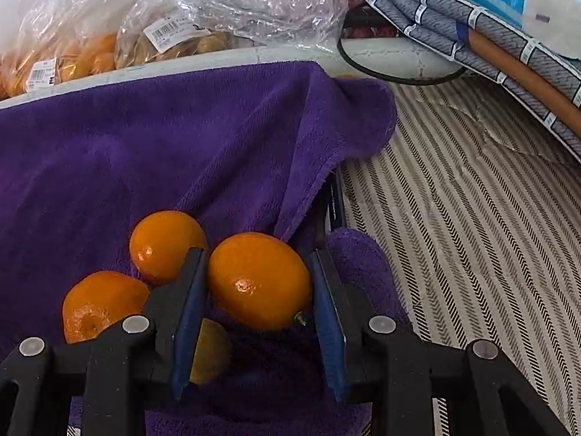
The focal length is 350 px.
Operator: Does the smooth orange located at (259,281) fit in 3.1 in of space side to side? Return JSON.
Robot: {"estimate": true}
